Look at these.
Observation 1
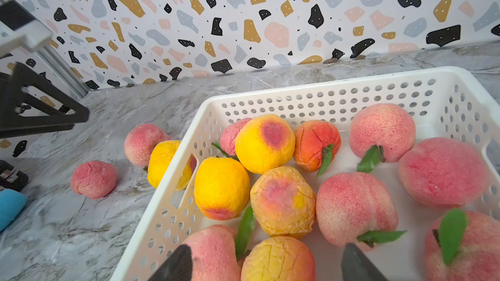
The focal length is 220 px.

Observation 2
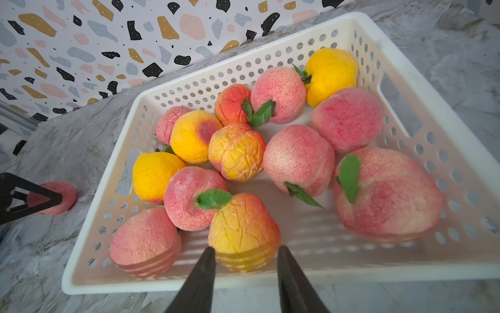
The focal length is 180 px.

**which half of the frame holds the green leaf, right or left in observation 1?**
Right

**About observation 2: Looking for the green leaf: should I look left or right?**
Right

